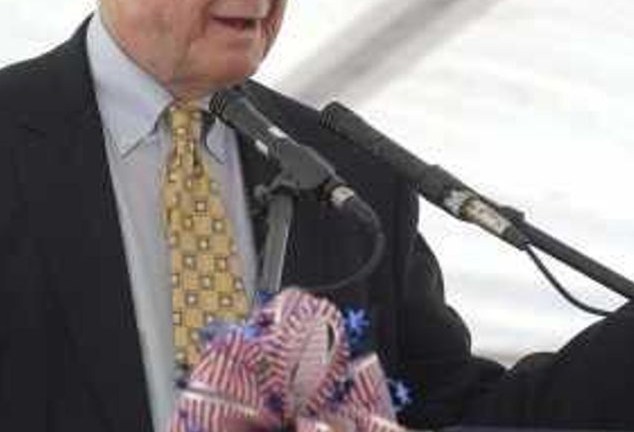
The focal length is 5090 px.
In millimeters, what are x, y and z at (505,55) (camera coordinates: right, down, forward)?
(324, -276, 8768)

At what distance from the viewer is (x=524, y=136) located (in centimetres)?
900

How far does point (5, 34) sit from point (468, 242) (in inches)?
49.3

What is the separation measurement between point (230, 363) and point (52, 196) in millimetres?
1995

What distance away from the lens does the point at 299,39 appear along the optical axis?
851 cm

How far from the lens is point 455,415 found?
19.6 ft

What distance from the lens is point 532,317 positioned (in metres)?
9.31

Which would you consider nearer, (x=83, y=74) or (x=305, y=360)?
(x=305, y=360)

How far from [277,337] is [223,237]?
2009 mm

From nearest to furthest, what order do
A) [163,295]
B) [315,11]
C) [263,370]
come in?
[263,370] → [163,295] → [315,11]

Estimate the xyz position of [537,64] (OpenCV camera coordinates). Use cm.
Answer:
(38, -26, 884)

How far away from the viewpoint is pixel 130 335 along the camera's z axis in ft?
18.0

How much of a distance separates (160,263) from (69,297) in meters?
0.24

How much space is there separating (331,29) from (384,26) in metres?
0.11

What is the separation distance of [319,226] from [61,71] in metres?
0.42

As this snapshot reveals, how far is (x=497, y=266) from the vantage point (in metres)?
9.21

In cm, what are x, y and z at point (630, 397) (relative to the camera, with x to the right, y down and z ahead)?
(33, 19, 535)

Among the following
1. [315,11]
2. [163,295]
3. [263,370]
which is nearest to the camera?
[263,370]

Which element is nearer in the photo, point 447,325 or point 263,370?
point 263,370

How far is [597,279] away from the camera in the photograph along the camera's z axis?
4668mm

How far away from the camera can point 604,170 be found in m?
9.12

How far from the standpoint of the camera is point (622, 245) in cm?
934

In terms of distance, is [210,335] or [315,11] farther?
[315,11]
